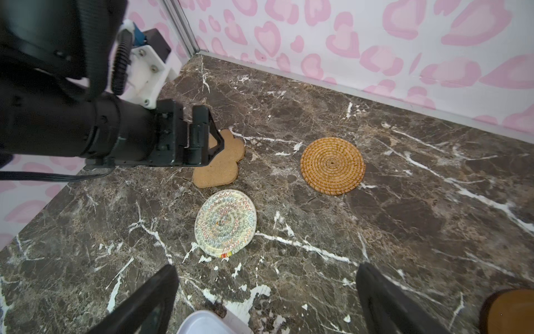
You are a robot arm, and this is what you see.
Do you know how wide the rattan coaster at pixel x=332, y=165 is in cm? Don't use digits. Eleven centimetres
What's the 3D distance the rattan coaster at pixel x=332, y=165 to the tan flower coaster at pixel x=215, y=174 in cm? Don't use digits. Twenty-one centimetres
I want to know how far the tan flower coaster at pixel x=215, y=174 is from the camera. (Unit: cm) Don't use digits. Thirty-six centimetres
